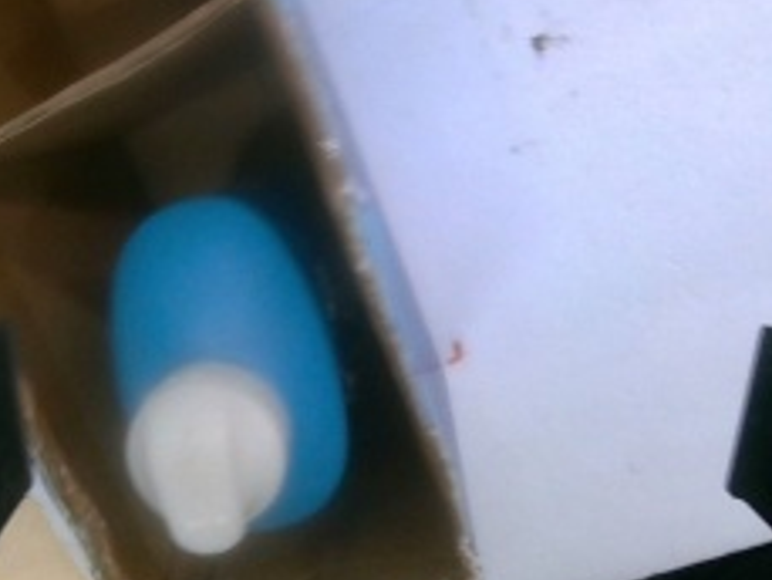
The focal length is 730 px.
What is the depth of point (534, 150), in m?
0.306
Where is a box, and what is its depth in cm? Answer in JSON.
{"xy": [52, 59], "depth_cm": 28.1}
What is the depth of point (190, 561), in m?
0.221
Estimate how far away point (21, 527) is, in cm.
40.8
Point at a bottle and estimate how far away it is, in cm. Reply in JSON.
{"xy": [220, 338], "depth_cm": 16.2}
